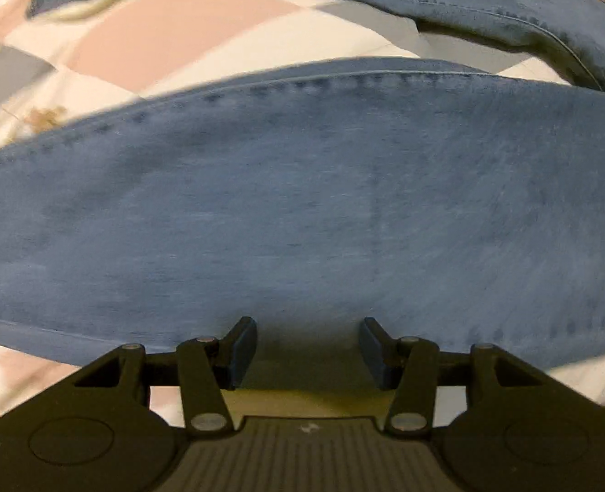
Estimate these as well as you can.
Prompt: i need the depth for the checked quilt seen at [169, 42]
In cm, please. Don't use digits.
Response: Twenty centimetres

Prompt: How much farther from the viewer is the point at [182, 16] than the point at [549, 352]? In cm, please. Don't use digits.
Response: Five centimetres

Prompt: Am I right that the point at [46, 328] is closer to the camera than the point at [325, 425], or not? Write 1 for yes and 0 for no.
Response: 0

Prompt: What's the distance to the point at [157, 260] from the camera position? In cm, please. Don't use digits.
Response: Nineteen centimetres

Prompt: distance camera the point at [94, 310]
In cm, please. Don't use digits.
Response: Eighteen centimetres

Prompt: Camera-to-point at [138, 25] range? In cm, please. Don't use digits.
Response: Twenty-one centimetres

